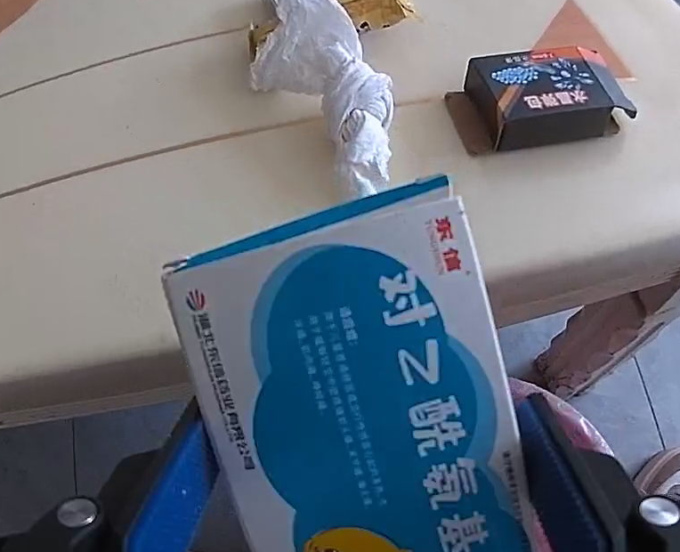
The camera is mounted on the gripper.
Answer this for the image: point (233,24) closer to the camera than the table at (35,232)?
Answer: no
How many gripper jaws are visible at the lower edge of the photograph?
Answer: Two gripper jaws.
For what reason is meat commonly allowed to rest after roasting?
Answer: Resting allows the juices to redistribute, so that the meat remains moist when carved.
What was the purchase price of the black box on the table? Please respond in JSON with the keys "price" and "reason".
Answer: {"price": null, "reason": "The purchase price cannot be determined from the photograph."}
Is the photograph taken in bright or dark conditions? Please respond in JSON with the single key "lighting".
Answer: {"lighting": "bright"}
